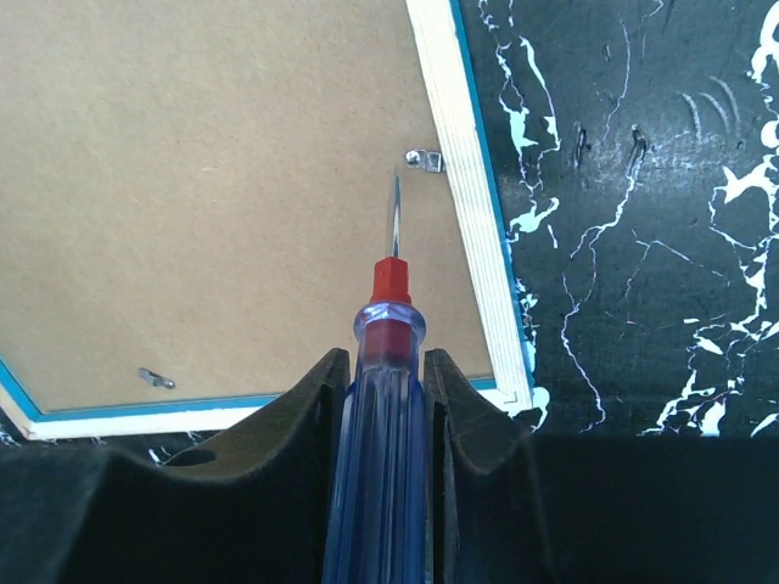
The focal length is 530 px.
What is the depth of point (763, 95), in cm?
18.6
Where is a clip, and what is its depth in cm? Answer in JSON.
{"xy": [421, 159], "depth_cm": 21.4}
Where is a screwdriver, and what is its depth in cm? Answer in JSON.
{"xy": [380, 462], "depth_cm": 12.0}
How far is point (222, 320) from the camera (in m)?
0.279
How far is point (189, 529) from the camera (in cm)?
4.6
